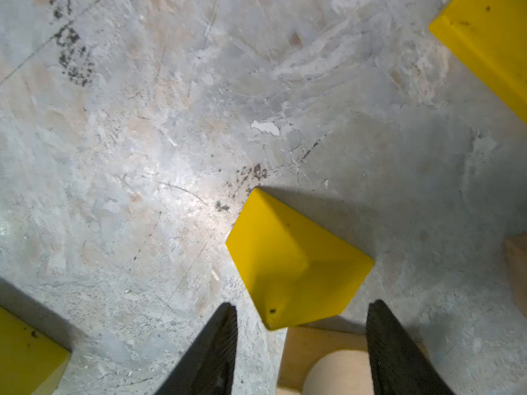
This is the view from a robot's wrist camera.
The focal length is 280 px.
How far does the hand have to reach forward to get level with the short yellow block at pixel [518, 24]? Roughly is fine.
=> 3 centimetres.
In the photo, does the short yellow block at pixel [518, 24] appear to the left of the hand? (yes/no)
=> No.
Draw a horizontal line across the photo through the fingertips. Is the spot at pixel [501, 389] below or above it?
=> Below.
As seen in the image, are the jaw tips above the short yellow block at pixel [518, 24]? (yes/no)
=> No.
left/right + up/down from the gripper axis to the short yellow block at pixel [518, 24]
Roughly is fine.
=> 7 centimetres right; 8 centimetres up.
